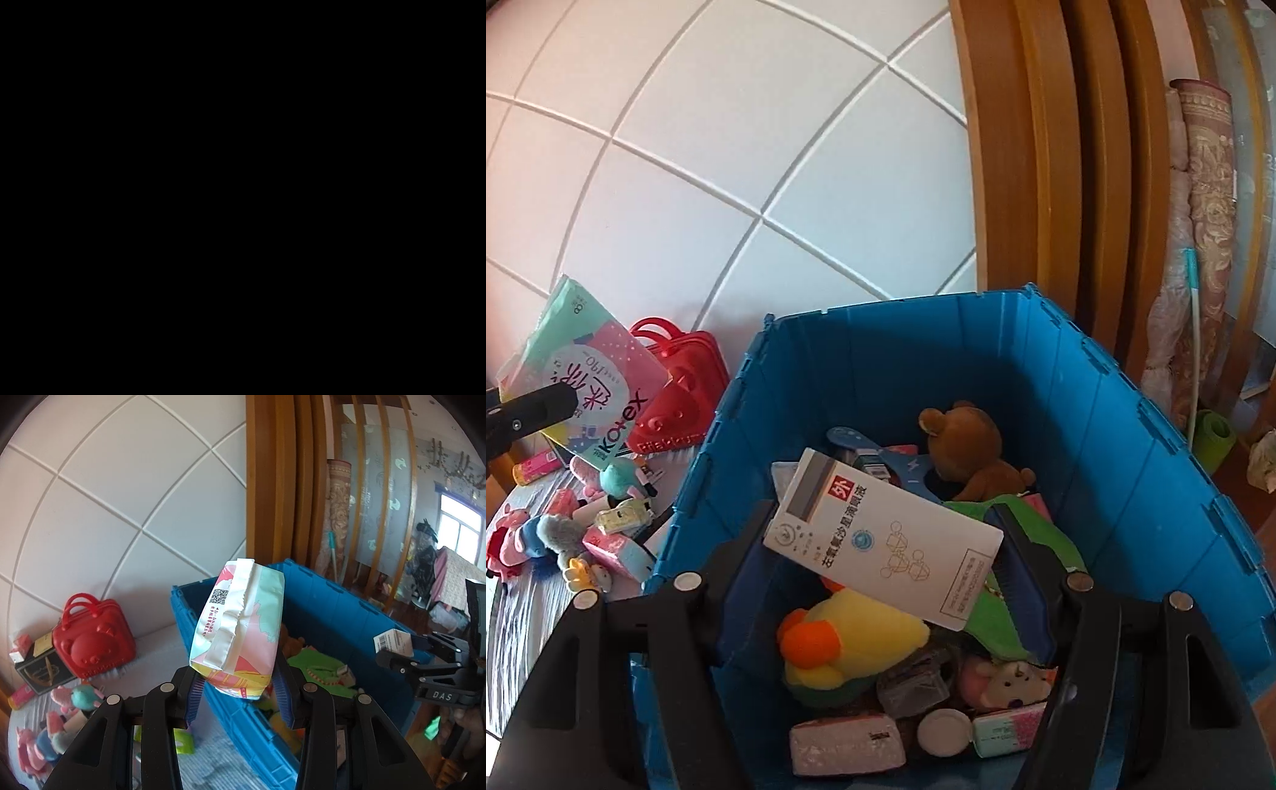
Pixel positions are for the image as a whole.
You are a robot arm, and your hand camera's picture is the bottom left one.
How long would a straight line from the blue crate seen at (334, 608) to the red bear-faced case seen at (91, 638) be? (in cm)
76.1 centimeters

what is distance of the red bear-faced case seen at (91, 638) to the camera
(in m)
0.458 meters

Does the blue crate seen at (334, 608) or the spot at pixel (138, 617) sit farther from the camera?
the spot at pixel (138, 617)

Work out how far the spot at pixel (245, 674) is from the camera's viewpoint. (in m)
0.084 meters

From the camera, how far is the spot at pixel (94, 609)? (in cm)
47.3 centimeters

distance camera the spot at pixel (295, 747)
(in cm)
26.0 centimeters

